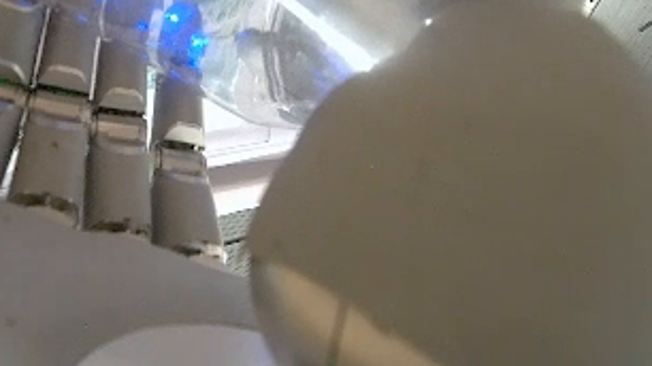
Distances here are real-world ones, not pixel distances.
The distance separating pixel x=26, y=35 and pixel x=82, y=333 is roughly 2.8 in.
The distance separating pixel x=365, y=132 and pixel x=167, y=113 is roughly 2.7 in.
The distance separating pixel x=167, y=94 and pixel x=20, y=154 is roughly 1.6 in.
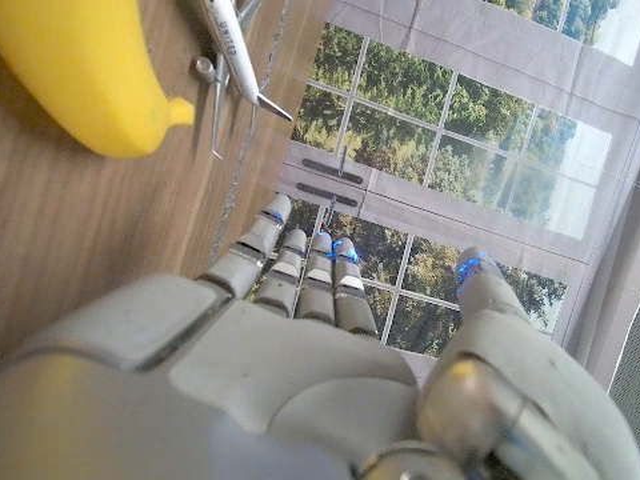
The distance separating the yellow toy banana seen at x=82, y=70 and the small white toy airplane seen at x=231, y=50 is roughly 4.8 in.
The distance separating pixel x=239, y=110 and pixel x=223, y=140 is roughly 1.4 in.
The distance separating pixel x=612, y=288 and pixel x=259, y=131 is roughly 32.1 in.
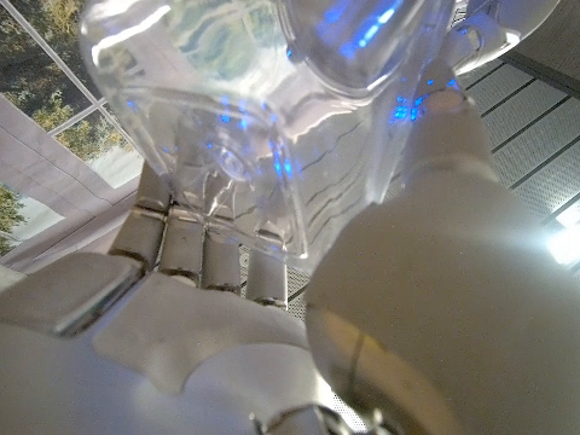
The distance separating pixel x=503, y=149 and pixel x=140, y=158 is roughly 67.4 in.
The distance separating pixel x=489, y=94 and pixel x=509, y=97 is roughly 3.7 in.
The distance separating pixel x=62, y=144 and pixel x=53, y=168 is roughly 2.5 in.
